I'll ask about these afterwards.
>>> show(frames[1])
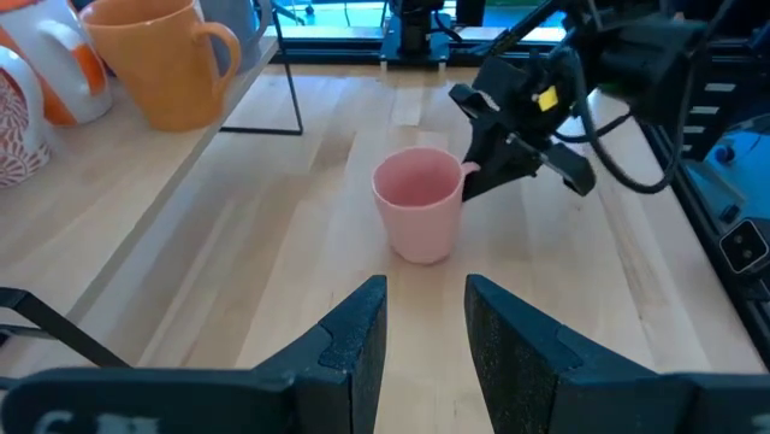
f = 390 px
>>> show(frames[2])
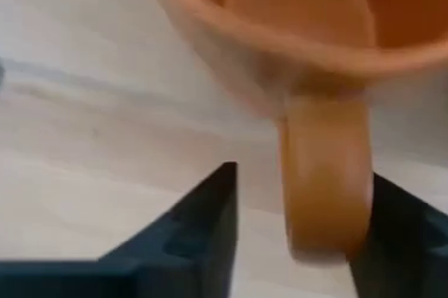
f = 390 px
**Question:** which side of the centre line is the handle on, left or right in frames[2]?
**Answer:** right

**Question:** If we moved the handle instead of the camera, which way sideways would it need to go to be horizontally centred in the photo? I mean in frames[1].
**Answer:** right

